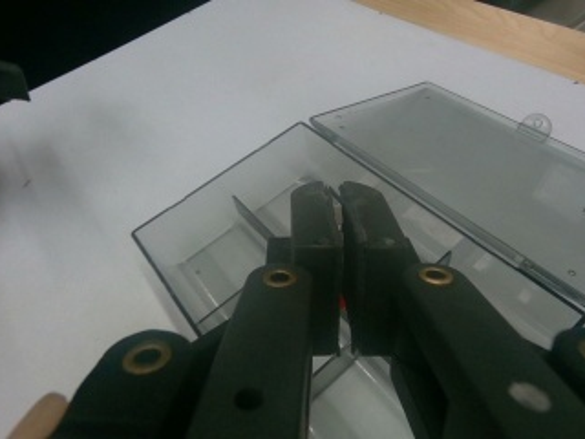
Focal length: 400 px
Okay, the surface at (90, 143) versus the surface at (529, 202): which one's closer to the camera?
surface at (529, 202)
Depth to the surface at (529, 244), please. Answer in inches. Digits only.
8.7
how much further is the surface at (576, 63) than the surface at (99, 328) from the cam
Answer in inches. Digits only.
3.7
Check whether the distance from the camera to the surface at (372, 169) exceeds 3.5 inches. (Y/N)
Y
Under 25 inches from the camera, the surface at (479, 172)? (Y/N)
Y
